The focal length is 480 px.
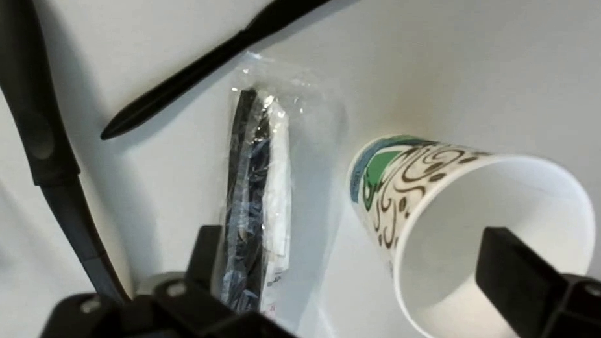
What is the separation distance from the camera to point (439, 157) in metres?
0.227

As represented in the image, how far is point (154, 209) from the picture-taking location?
0.285 m

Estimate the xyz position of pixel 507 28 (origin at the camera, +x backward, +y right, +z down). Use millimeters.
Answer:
(-303, 123, -84)

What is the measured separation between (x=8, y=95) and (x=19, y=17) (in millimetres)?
38

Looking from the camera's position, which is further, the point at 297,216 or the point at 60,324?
the point at 297,216

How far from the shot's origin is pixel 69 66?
253 millimetres

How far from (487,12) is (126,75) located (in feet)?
0.699

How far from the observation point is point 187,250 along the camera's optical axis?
0.978 feet

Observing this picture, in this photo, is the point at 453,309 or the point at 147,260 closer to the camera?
the point at 453,309

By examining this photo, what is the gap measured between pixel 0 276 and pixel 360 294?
0.235 meters

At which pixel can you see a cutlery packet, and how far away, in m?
[263, 193], 0.270 m

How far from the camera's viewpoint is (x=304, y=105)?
288 mm

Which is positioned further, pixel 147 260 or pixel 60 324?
pixel 147 260

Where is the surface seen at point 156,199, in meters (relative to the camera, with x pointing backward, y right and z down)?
(-0.284, -0.088, 0.019)

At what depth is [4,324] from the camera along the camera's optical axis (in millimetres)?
283

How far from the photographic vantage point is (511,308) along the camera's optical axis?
0.144 m

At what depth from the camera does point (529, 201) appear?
22.2 cm

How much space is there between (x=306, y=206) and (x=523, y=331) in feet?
0.595
